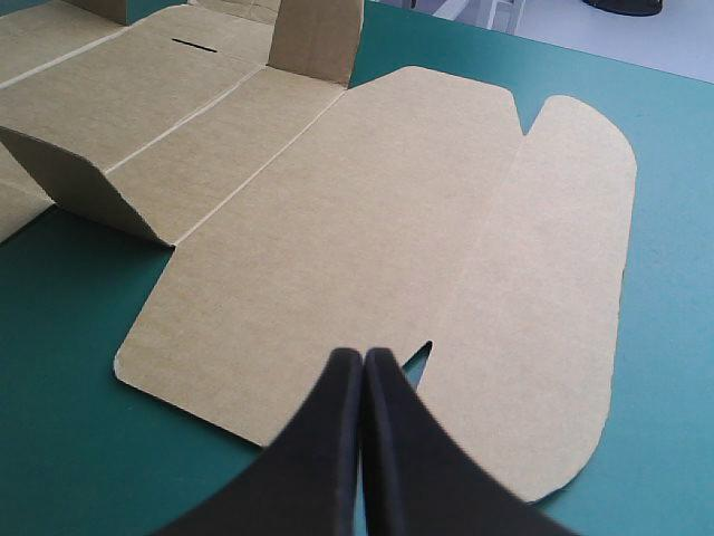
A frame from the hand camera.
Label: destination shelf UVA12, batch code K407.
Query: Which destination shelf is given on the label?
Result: Shelf UVA12
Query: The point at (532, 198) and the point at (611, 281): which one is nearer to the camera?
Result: the point at (611, 281)
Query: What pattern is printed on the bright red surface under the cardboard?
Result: The surface under the cardboard is dark green, not bright red, and it has no printed pattern.
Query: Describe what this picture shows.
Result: A brown cardboard box blank with creases and rounded flaps lies on a dark green surface, with dark gripper fingers at the bottom of the view.
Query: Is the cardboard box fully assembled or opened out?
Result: Opened out, mostly flat
